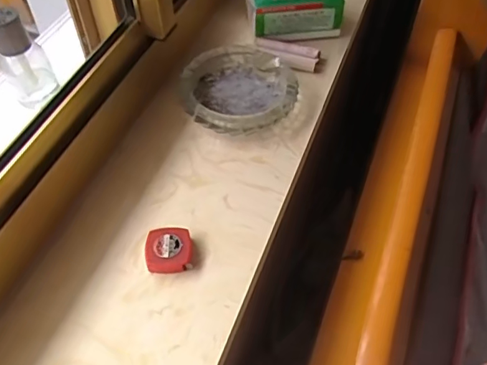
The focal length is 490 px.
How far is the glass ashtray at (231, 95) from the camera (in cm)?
63.1
